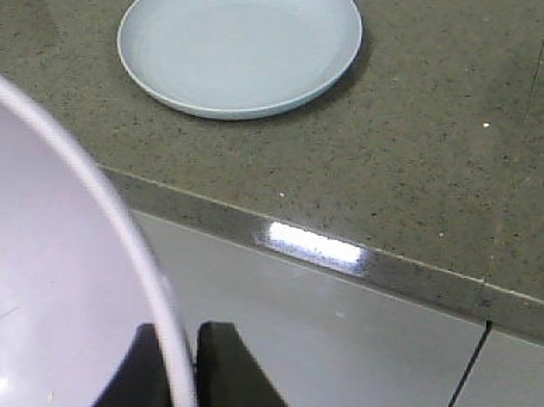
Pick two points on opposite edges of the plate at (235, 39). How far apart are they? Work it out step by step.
Real span ≈ 21.8 cm
Endpoints: (118, 39), (360, 39)
Apparent span = 360 − 118 = 242 px
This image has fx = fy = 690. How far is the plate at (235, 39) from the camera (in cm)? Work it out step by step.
Depth = focal length × real span ÷ apparent span = 690 × 21.8 ÷ 242 = 62.2 cm
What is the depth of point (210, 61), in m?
0.641
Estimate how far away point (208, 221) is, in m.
0.566
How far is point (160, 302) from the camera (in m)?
0.103
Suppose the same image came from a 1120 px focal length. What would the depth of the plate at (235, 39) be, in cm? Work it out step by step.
Depth = focal length × real span ÷ apparent span = 1120 × 21.8 ÷ 242 = 100.9 cm
